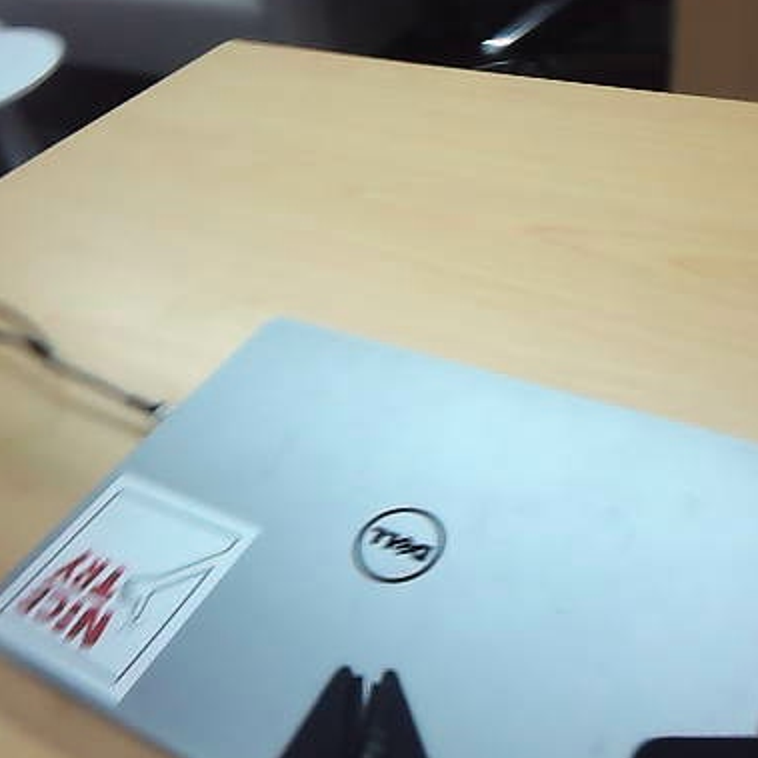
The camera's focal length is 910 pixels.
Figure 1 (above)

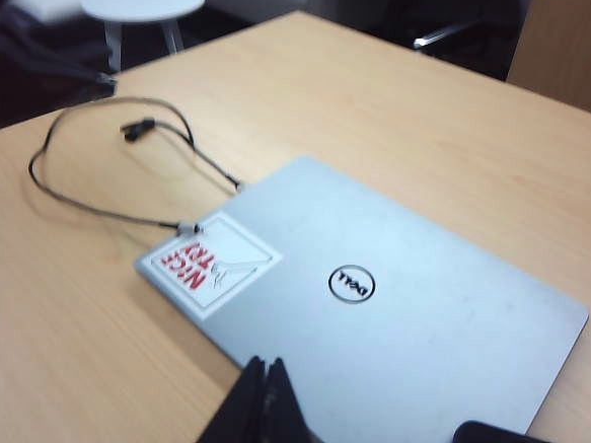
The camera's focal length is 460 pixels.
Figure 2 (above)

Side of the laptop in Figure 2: right.
